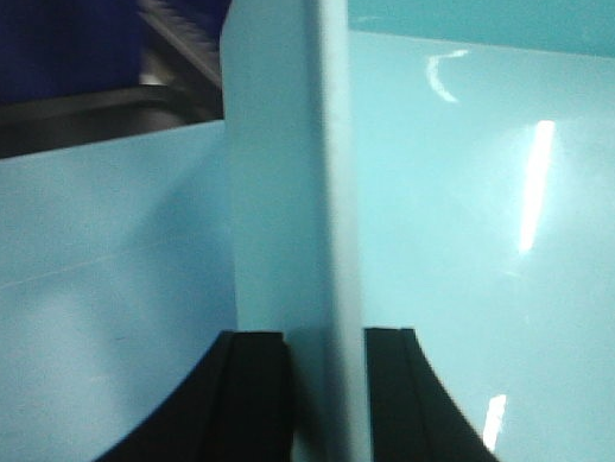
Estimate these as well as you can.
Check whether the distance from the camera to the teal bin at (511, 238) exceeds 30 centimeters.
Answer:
no
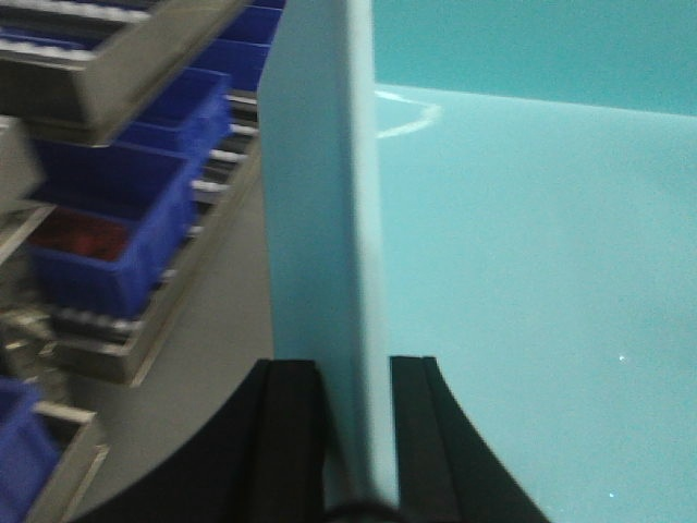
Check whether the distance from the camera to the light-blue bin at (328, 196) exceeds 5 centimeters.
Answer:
yes
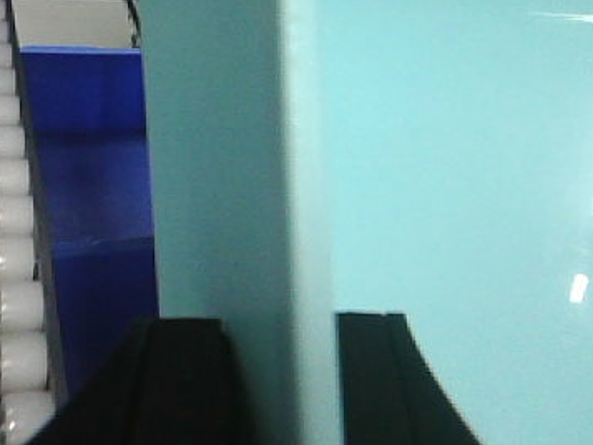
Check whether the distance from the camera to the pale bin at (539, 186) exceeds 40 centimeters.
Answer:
no
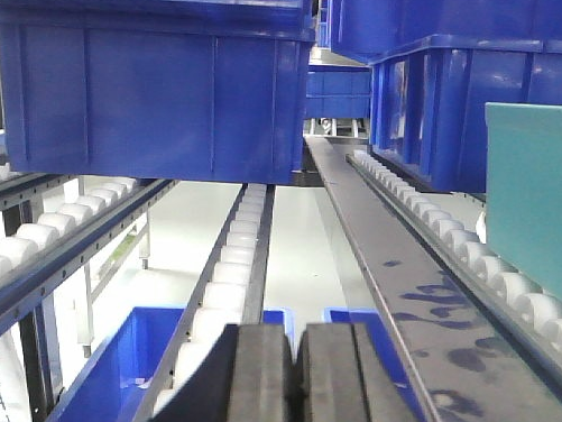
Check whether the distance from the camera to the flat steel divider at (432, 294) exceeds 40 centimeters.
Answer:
no
